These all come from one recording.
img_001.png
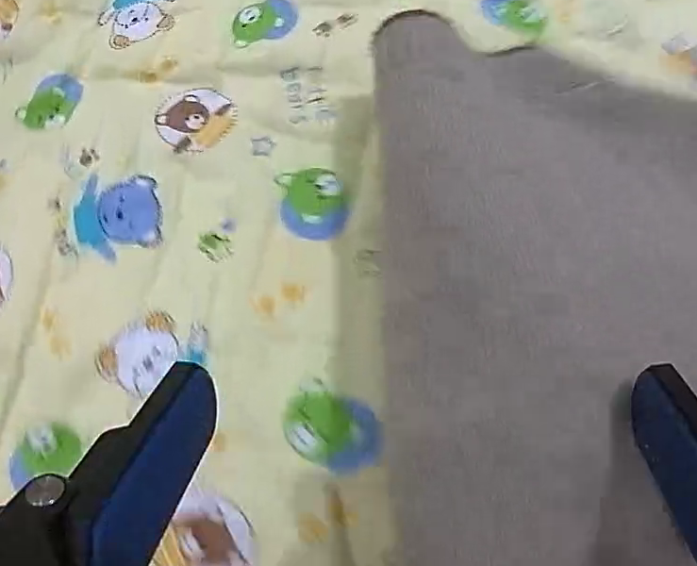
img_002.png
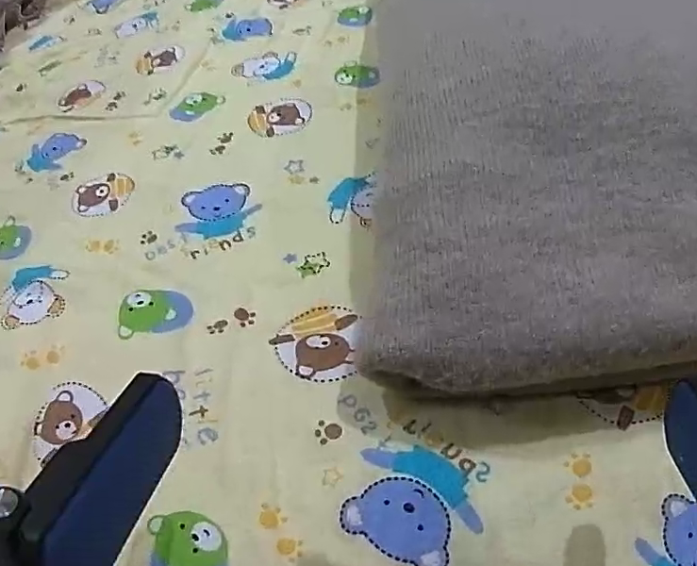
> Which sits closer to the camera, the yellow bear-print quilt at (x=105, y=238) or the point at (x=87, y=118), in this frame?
The yellow bear-print quilt at (x=105, y=238).
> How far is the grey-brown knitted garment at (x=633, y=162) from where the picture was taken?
15.6 cm.
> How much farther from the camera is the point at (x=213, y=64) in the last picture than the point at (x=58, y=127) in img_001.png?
11.7 cm.
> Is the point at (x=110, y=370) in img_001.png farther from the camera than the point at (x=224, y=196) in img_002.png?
No.
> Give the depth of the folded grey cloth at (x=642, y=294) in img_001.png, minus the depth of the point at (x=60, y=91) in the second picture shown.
-18.2 cm.
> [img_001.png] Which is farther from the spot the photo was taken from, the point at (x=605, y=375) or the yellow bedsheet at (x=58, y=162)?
The yellow bedsheet at (x=58, y=162).
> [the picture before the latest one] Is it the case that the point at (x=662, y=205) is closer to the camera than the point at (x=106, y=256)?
Yes.
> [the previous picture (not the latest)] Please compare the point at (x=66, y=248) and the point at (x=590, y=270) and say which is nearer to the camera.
The point at (x=590, y=270).
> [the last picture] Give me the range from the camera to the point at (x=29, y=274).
21.4 cm.
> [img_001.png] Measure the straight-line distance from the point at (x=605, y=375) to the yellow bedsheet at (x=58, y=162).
18.9 cm.
